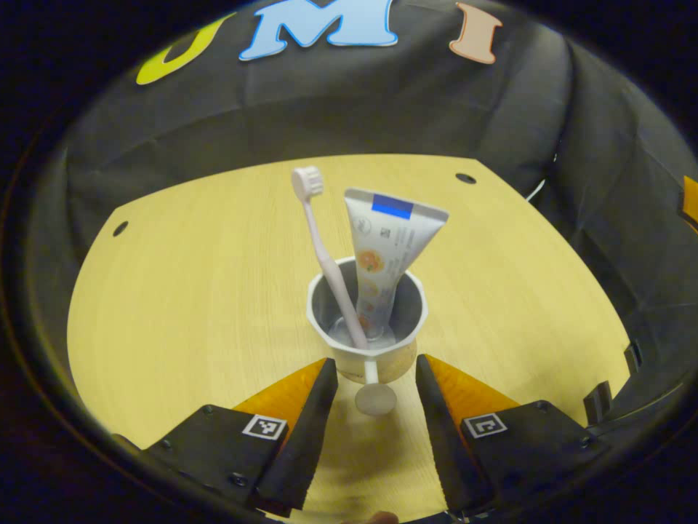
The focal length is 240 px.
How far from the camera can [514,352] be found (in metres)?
0.212

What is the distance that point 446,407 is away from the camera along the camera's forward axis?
7.7 cm

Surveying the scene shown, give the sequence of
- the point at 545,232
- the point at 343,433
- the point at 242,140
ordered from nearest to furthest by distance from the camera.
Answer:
the point at 343,433 → the point at 545,232 → the point at 242,140

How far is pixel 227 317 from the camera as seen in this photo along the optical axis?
0.249 metres

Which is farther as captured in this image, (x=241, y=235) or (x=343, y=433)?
(x=241, y=235)

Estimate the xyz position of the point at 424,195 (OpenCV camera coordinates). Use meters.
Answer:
(0.149, -0.154, 0.434)

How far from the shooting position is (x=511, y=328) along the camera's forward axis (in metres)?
0.235

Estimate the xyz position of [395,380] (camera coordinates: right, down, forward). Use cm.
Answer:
(4.3, 13.3, 20.0)

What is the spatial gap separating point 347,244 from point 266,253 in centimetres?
11.9

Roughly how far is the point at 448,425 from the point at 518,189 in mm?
923

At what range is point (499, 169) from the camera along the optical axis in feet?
2.003

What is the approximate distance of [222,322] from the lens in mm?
243

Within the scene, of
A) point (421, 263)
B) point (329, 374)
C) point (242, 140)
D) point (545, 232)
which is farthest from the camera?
point (242, 140)

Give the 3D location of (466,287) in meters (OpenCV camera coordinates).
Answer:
(0.156, 0.038, 0.281)

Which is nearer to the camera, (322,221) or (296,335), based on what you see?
(296,335)

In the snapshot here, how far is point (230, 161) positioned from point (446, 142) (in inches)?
24.34

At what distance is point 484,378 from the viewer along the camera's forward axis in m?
0.193

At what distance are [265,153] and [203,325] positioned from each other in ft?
1.712

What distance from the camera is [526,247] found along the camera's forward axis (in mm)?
342

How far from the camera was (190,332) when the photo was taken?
0.226 m

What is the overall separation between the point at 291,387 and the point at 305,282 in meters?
0.188

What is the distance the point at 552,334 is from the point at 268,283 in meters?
0.405

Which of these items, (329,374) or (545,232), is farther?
(545,232)
